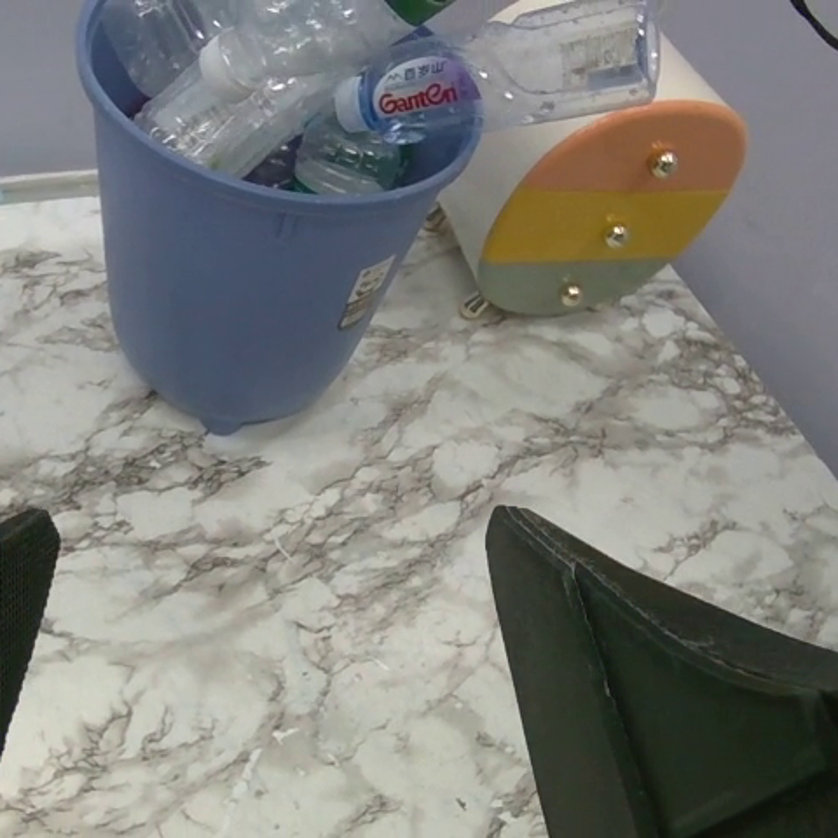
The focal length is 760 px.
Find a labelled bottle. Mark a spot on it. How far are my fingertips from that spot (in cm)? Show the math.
Where the fingertips would meet: pixel (270, 523), depth ~ 14.9 cm
Labelled bottle: pixel (559, 65), depth ~ 41.2 cm
Ahead = object depth - fingertip depth = 41.2 - 14.9 = 26.3 cm
Right of the fingertips ~ 14.6 cm
Down from the fingertips ~ -21.8 cm
Distance = sqrt(ahead**2 + right**2 + down**2) = sqrt(26.3**2 + 14.6**2 + (-21.8)**2) = 37.1 cm
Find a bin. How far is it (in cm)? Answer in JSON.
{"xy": [252, 269], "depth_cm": 44.0}
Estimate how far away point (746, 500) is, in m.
0.712
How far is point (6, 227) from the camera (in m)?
0.692
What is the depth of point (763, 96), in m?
0.779
